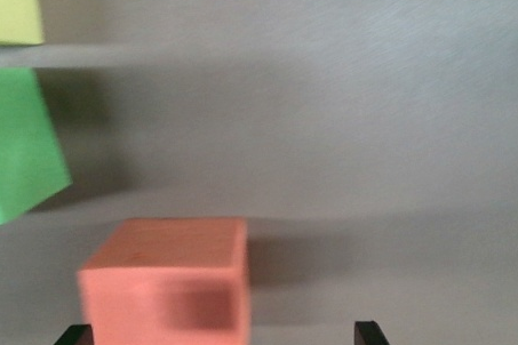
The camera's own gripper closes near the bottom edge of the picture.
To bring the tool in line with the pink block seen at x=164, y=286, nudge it left.
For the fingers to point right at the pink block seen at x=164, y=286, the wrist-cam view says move up.
